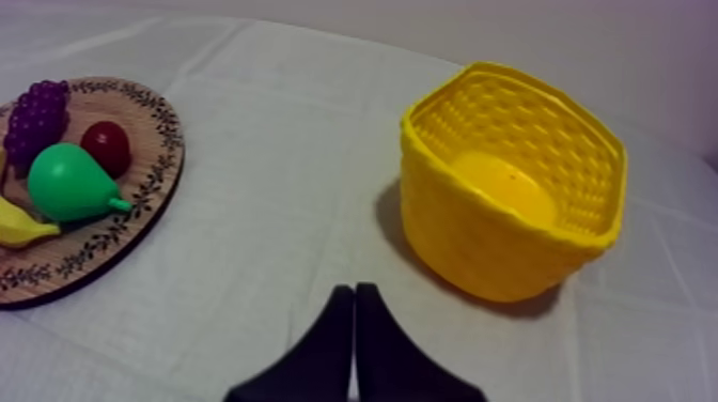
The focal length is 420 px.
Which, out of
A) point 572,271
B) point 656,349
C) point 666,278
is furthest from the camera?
point 666,278

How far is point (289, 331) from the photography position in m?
0.273

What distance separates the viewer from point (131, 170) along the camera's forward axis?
329 mm

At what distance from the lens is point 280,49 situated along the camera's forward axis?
21.25 inches

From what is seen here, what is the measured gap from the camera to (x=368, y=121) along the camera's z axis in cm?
46.2

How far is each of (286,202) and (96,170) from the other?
0.167 m

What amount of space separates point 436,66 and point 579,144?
0.913ft

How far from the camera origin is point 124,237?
279 mm

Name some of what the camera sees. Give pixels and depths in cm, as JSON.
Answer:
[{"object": "yellow basket", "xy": [513, 192], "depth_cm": 42.4}]

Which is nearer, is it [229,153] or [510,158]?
[229,153]

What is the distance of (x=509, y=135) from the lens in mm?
437

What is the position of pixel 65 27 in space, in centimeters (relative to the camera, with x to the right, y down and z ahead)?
(-50.4, -29.0, 50.4)

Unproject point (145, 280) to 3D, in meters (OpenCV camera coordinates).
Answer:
(-0.167, 0.058, 0.272)

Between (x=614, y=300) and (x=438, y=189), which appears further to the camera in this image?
(x=614, y=300)

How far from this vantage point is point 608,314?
34.2 centimetres

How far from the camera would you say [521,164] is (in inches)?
17.46

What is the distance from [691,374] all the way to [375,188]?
1.269ft

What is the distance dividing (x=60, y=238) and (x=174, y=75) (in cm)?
26.6
